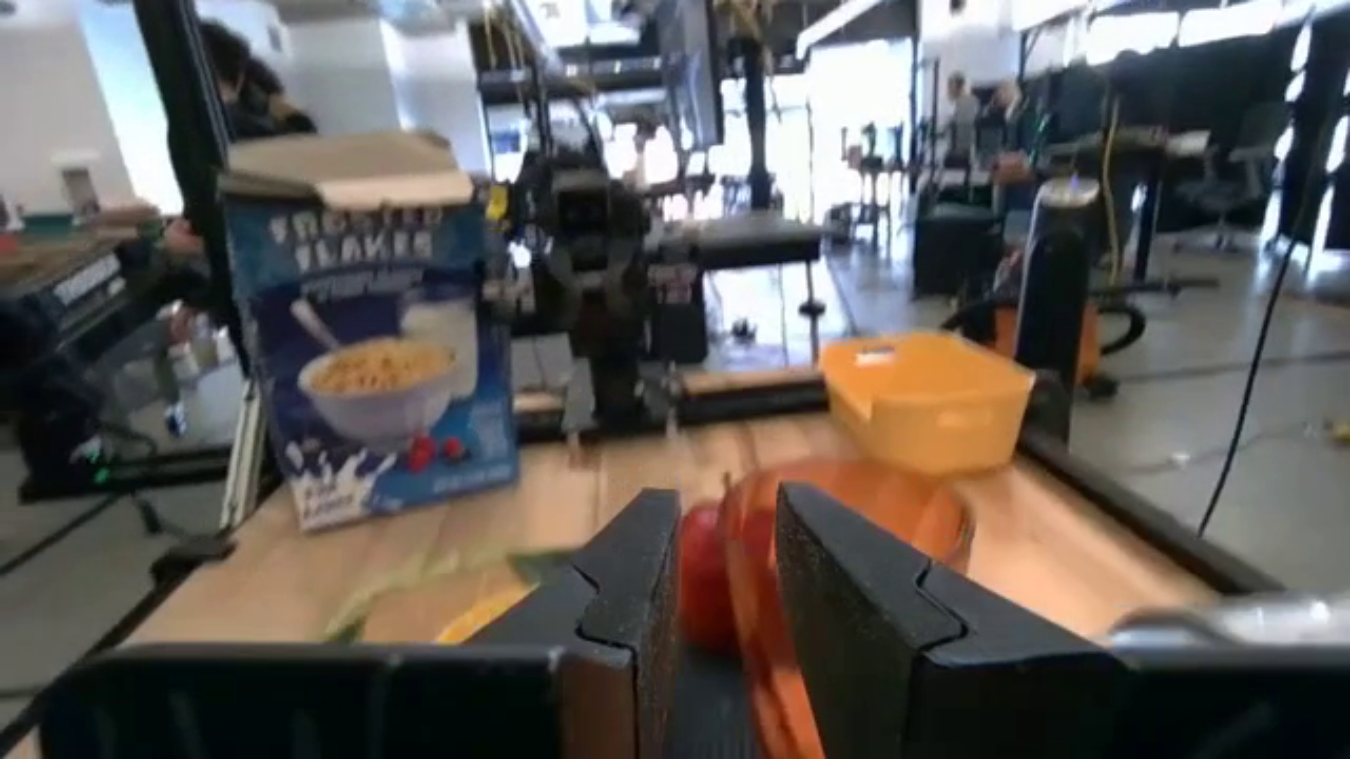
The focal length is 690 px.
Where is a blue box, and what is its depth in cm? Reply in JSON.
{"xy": [353, 211], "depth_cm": 55.6}
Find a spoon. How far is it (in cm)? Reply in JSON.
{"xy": [302, 308], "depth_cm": 55.9}
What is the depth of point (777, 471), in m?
0.277
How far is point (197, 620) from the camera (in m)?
0.488
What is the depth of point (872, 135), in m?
4.629
